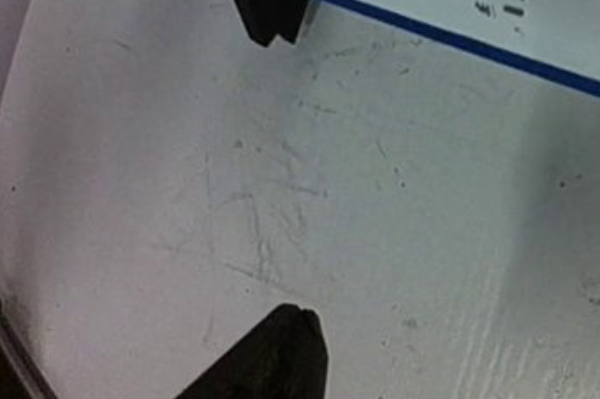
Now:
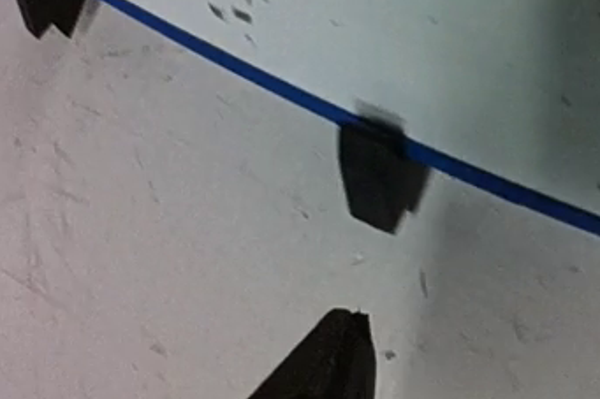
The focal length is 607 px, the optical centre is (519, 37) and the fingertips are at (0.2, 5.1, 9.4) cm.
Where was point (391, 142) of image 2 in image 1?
out of view
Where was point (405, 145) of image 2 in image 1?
out of view
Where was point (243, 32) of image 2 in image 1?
[513, 26]
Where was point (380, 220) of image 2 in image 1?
out of view
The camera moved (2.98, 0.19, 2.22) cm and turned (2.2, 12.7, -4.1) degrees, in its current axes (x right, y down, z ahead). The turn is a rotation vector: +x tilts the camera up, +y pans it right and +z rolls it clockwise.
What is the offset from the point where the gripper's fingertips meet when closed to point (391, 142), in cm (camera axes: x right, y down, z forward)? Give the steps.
In image 1: out of view, so can't triangulate
Estimated depth: about 13.4 cm
Right of the camera = (x - centre x) * depth / focal length = (391 - 519) * 13.4 / 607 = -2.8 cm
Down from the camera = (y - centre y) * depth / focal length = (142 - 37) * 13.4 / 607 = 2.3 cm
Offset = (right, down, depth) - fingertips = (-2.8, 2.3, 13.4) - (0.2, 5.1, 9.4) = (-3.0, -2.8, 4.0) cm
Would closing now pinch that exact spot? no
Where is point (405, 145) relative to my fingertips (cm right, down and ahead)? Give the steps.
In image 1: out of view, so can't triangulate
Estimated depth: about 13.5 cm
Right of the camera = (x - centre x) * depth / focal length = (405 - 519) * 13.5 / 607 = -2.5 cm
Down from the camera = (y - centre y) * depth / focal length = (145 - 37) * 13.5 / 607 = 2.4 cm
Offset = (right, down, depth) - fingertips = (-2.5, 2.4, 13.5) - (0.2, 5.1, 9.4) = (-2.7, -2.7, 4.1) cm
Would closing now pinch that exact spot? no
